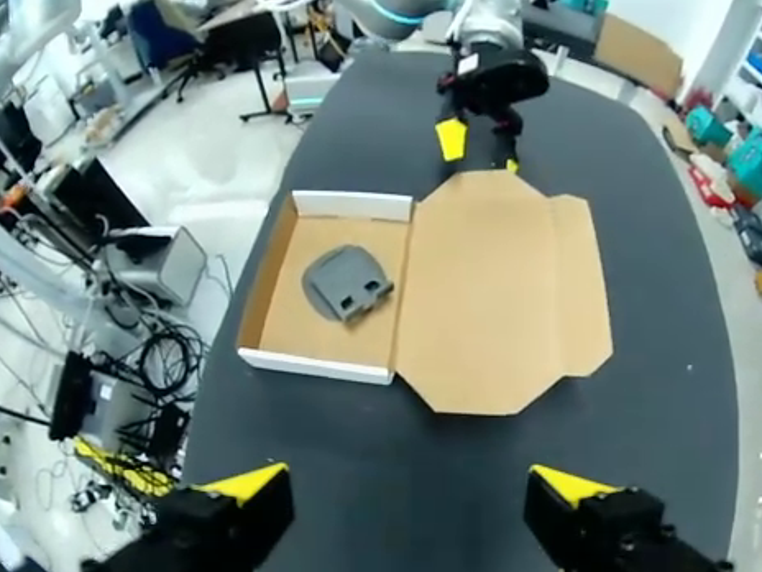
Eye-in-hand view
In the real scene, the stand at pixel (x=348, y=278) and the lid at pixel (x=506, y=290) are separated by 15.5cm, point to point.
The camera sees the stand at a depth of 34.2cm.
The estimated width of the stand is 8.2cm.
